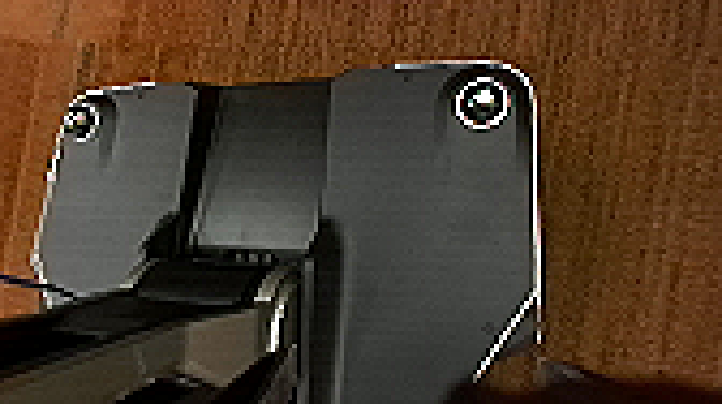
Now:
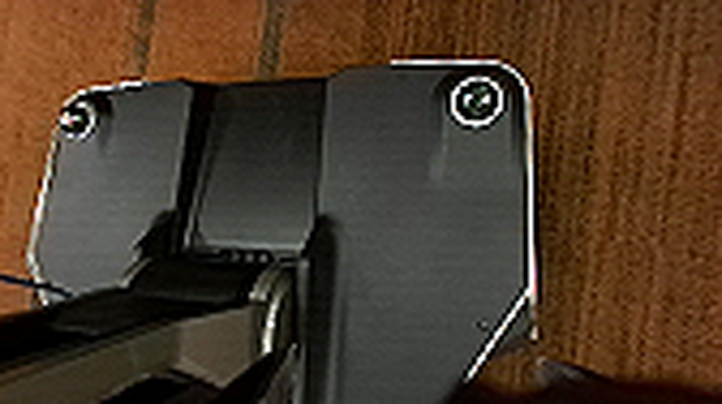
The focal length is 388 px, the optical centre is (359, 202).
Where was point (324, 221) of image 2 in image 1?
[328, 223]
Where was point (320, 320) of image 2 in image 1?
[326, 319]
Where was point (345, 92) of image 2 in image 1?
[347, 95]
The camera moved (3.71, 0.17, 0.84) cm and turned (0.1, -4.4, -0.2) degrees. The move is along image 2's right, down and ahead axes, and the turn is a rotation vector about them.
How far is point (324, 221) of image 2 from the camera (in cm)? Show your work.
In image 1: (328, 223)
Lens distortion: small
Corrected for the turn = (328, 223) rotated by (-0.1, 4.4, 0.2) degrees = (358, 224)
Parallax in x = 358 − 324 = 34 px
Pixels from centre = 358 − 359 = -1 px
Depth = (focal length × move right − pixels from centre × move ahead) ÷ parallax = (388 × 3.71 − (-1) × 0.84) ÷ 34 = (1439.48 − (-0.84)) ÷ 34 = 1440.32 ÷ 34 = 42.4 cm
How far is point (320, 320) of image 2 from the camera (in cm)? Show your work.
In image 1: (326, 319)
Lens distortion: small
Corrected for the turn = (326, 319) rotated by (-0.1, 4.4, 0.2) degrees = (355, 319)
Parallax in x = 355 − 320 = 35 px
Pixels from centre = 355 − 359 = -4 px
Depth = (focal length × move right − pixels from centre × move ahead) ÷ parallax = (388 × 3.71 − (-4) × 0.84) ÷ 35 = (1439.48 − (-3.36)) ÷ 35 = 1442.84 ÷ 35 = 41.2 cm
